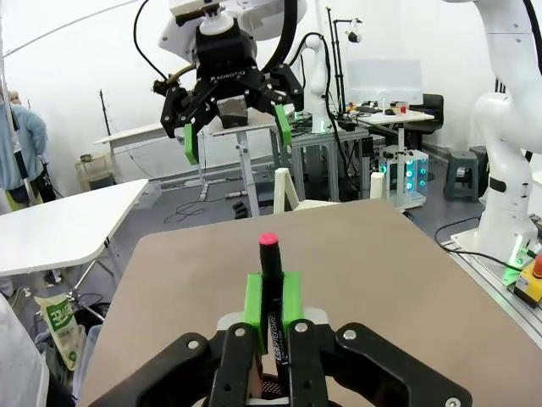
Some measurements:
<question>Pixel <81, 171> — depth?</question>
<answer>338.7 centimeters or so.</answer>
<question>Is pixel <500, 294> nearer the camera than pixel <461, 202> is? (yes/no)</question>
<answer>yes</answer>
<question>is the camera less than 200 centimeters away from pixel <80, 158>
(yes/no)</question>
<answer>no</answer>
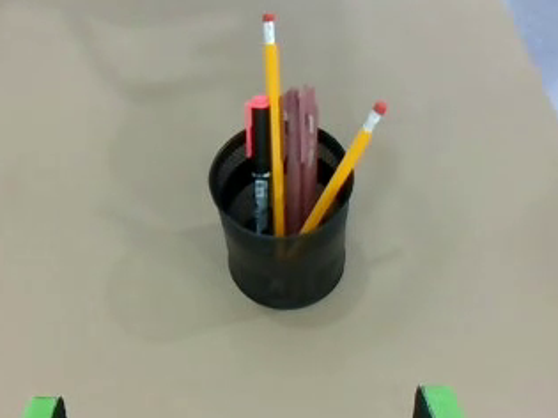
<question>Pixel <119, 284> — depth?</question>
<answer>44.4 centimeters or so.</answer>
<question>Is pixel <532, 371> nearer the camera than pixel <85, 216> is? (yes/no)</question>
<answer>yes</answer>
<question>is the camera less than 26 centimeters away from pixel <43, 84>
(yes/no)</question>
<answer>no</answer>
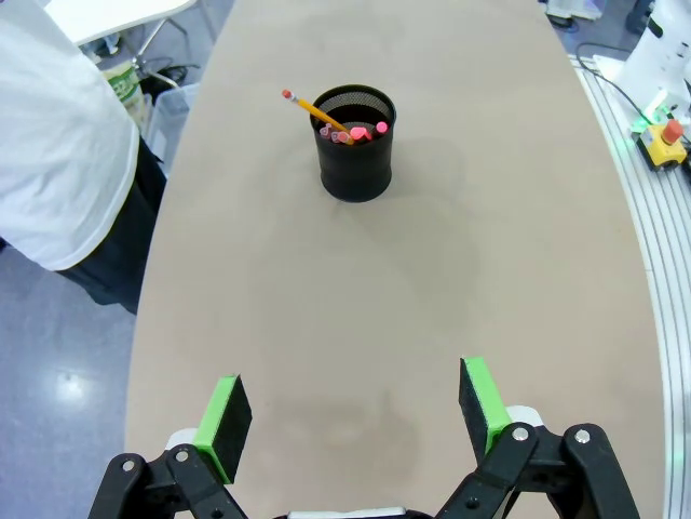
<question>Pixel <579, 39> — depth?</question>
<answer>176.8 centimeters or so.</answer>
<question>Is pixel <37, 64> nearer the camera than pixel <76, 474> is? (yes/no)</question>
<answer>yes</answer>
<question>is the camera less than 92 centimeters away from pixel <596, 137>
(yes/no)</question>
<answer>yes</answer>
